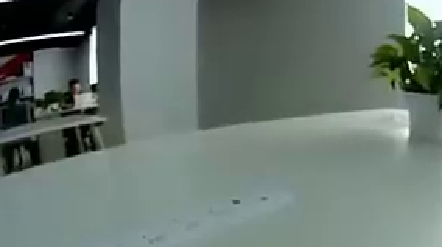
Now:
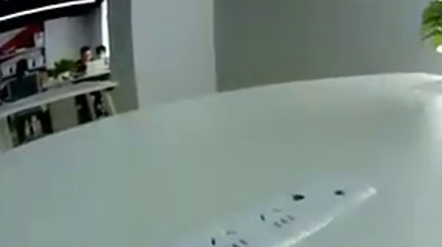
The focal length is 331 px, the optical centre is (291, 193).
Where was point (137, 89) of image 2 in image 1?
[124, 124]
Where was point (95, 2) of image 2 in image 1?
[84, 35]
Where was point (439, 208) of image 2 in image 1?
[333, 207]
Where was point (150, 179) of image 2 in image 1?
[140, 192]
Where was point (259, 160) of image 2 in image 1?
[217, 181]
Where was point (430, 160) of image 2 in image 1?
[344, 179]
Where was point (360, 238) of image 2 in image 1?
[269, 222]
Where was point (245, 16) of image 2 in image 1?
[226, 55]
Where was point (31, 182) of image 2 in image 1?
[49, 193]
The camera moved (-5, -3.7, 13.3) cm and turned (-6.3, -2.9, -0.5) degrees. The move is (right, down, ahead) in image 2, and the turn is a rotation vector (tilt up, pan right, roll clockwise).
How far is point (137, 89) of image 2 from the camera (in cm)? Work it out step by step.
Same point in image 1: (124, 124)
Lens distortion: too large to triangulate
Depth ≈ 206.8 cm
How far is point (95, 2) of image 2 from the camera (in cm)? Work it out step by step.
Same point in image 1: (84, 35)
Lens distortion: too large to triangulate
Depth ≈ 445.7 cm
